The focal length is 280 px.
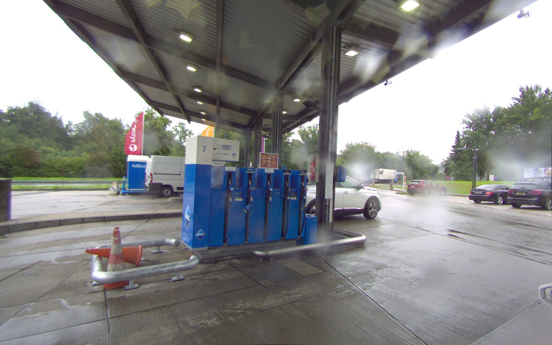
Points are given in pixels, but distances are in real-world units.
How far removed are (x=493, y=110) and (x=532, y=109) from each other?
7.14 metres

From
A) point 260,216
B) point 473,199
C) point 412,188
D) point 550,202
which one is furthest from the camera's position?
point 412,188

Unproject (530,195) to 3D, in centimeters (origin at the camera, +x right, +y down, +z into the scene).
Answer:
(1444, 113, 1623)

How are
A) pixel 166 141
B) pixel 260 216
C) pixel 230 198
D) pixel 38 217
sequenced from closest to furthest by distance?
pixel 230 198
pixel 260 216
pixel 38 217
pixel 166 141

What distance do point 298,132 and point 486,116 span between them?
35.3 m

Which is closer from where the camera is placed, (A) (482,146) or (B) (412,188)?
(B) (412,188)

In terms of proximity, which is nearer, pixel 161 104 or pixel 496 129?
pixel 161 104

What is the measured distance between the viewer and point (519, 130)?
43.5 meters

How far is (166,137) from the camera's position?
142ft

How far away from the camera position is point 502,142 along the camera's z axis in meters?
43.7

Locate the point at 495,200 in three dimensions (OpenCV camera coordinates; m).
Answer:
(15.10, 1.71, 19.69)

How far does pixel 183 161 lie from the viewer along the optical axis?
492 centimetres

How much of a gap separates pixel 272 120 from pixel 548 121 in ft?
155

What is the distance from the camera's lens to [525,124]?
4284 centimetres

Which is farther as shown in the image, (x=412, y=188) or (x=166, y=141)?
(x=166, y=141)

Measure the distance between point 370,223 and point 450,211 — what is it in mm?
5921

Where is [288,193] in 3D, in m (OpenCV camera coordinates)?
(0.20, 0.35, 5.61)

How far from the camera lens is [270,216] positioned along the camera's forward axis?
5.38 meters

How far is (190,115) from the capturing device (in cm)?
2375

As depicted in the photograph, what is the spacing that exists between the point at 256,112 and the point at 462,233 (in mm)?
13113

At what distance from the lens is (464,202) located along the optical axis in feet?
59.2

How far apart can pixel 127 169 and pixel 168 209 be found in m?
10.9

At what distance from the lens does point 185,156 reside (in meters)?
4.92
